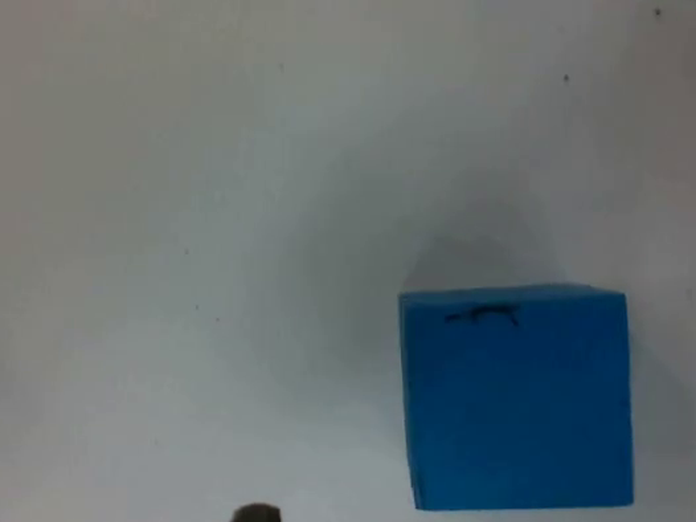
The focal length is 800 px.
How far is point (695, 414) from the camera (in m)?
0.23
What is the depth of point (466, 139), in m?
0.23
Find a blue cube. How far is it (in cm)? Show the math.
Pixel: (518, 399)
Edges: (404, 402), (630, 394)
Size in pixels = √((630 − 404)² + (402 − 394)²) = 226 px
True size ≈ 5.1 cm
Depth = focal length × true size / size in pixels = 800 × 5.1 / 226 = 18.1 cm
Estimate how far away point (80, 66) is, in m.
0.23
